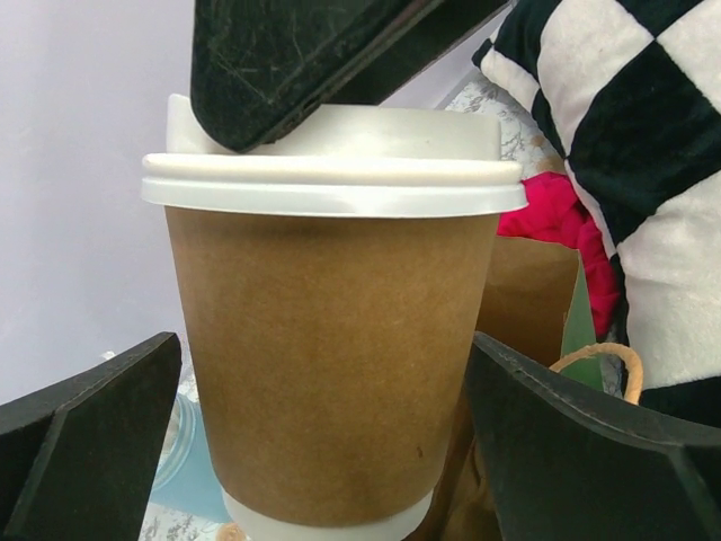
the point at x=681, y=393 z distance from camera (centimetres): 36.9
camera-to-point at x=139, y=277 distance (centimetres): 62.5
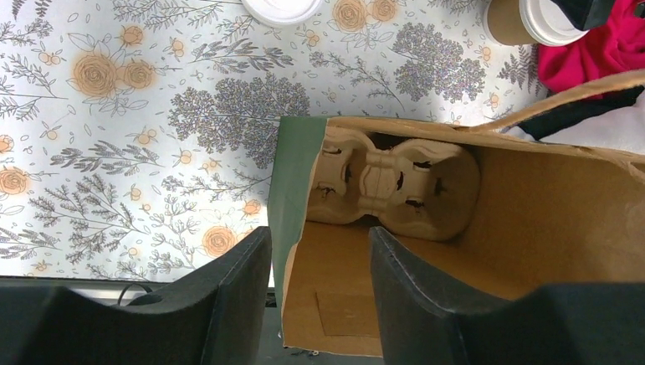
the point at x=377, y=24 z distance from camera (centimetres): 41.5
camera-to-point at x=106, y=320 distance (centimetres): 4.1
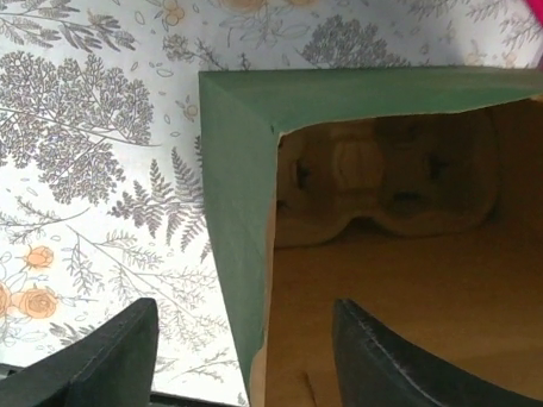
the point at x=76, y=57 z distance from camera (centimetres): 34.9
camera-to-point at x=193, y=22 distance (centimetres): 35.8
